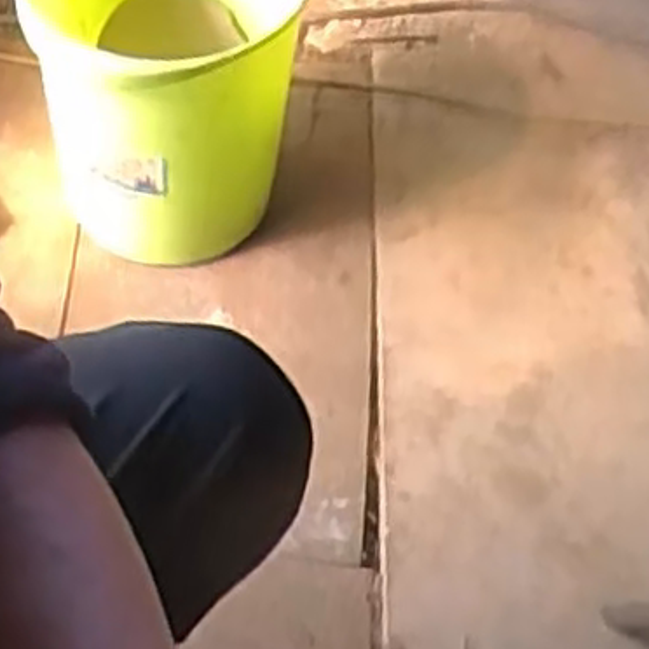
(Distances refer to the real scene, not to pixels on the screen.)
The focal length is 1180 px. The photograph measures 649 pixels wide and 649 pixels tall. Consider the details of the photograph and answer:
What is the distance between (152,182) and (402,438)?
0.309 m

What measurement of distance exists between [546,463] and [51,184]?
540mm

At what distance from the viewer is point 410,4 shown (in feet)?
4.257

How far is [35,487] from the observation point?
35.0cm

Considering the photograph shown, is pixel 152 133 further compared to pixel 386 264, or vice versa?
pixel 386 264

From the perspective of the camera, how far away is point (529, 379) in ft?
3.495

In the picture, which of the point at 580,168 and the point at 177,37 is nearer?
the point at 177,37

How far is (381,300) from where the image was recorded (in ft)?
3.565

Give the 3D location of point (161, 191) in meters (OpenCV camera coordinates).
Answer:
(-0.140, -0.115, 1.002)

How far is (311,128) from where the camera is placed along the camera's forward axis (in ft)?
3.978

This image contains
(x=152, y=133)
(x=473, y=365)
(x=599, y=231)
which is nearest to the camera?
(x=152, y=133)

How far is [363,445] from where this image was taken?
3.391 ft

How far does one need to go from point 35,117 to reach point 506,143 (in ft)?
1.555

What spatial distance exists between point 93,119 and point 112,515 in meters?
0.625

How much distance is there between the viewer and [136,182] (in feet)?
3.276

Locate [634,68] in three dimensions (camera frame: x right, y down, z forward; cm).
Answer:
(31.6, -26.4, 124.8)

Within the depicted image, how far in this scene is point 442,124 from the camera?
1.212 m

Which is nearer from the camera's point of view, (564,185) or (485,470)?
(485,470)

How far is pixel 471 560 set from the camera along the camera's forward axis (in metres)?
0.985

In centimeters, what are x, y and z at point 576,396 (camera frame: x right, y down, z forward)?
(22.4, 6.5, 108.2)

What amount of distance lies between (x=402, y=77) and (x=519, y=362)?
14.02 inches

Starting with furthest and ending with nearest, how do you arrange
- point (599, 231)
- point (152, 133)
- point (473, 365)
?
point (599, 231) → point (473, 365) → point (152, 133)

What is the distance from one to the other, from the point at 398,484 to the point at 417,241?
9.14 inches
